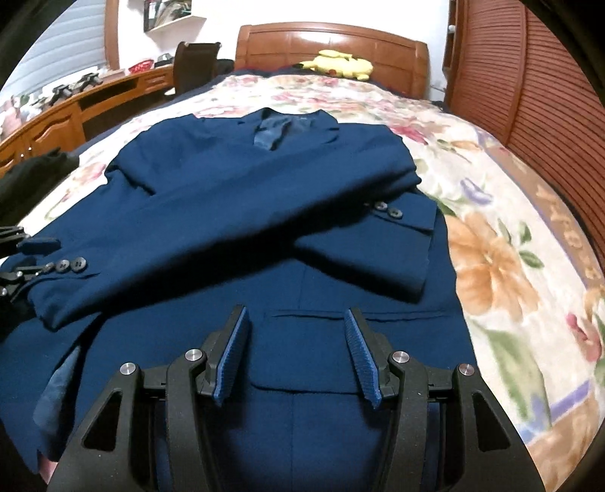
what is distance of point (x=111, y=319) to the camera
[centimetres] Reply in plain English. Relative to the camera, point (x=111, y=319) sits at a depth of 10.9 centimeters.
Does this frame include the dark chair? yes
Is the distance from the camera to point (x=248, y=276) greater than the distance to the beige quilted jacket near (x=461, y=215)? I'd need a view that shows the beige quilted jacket, and this one doesn't.
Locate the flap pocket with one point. (x=309, y=353)
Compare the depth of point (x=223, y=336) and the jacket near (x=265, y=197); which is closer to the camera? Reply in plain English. Of the two, point (x=223, y=336) and the jacket near (x=265, y=197), the one nearest the camera is point (x=223, y=336).
